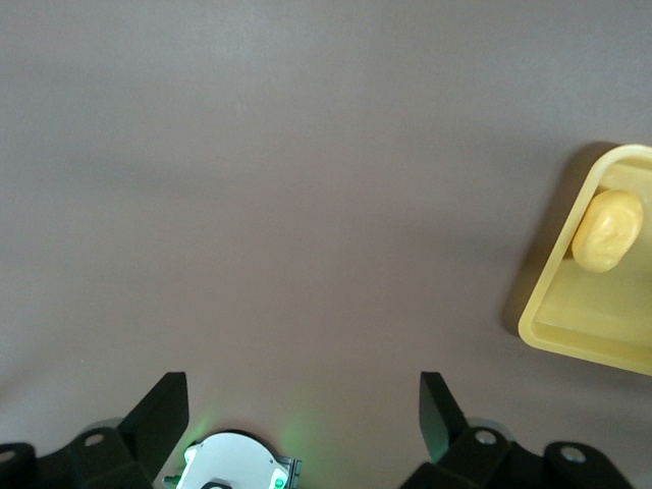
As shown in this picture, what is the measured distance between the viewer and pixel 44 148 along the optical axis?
52.8 centimetres

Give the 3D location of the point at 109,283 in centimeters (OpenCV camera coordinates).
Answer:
(-33.3, 5.3, 59.5)

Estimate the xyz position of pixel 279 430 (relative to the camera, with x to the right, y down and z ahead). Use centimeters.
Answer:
(-8.2, 30.3, 65.5)

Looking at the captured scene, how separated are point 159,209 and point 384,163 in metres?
0.308

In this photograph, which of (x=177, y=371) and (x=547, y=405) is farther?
(x=177, y=371)

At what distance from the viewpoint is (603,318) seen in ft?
1.640

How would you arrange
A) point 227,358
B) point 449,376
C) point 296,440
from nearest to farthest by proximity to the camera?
point 449,376
point 227,358
point 296,440

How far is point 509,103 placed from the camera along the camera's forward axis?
42.5cm

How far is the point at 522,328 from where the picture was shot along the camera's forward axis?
49.9 cm

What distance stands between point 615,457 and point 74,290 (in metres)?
0.851

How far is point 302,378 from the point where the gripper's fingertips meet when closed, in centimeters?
46.5

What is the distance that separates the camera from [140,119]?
494 mm

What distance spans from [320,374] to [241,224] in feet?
0.841

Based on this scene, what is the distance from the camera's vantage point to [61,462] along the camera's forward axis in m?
0.102

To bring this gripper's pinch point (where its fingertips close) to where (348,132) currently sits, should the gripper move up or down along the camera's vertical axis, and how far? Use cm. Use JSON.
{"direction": "up", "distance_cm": 19.8}

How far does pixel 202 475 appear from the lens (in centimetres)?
63.3

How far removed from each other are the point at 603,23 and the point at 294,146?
339 millimetres

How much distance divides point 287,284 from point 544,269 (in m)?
0.327

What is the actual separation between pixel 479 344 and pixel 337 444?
0.291m

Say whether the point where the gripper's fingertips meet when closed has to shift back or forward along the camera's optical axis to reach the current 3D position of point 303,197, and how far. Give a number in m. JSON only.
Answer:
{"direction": "forward", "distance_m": 0.336}

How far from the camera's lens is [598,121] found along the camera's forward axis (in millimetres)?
419

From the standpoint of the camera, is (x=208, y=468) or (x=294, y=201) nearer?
(x=294, y=201)

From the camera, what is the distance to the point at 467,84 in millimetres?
424

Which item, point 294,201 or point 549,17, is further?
point 294,201

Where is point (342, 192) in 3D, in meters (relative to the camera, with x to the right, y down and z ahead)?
(0.017, -0.070, 0.490)

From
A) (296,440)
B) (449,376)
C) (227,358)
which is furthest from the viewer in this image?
(296,440)

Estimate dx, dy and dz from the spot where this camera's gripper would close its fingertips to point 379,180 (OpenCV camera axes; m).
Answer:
(0.071, -0.144, 0.313)
